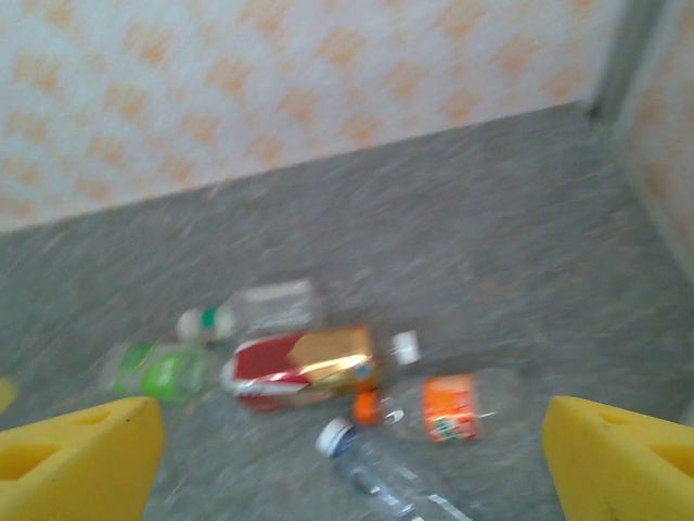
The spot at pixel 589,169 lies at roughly 53.5 centimetres from the camera.
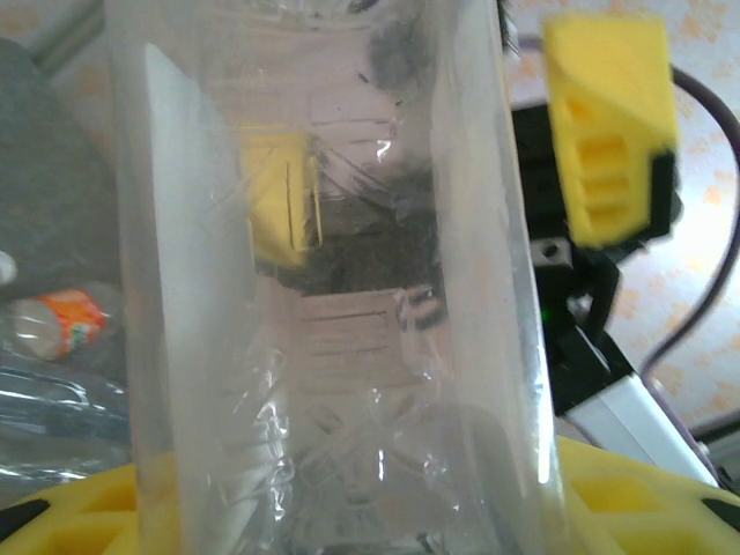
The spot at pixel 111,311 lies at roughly 44.2 centimetres from the camera.
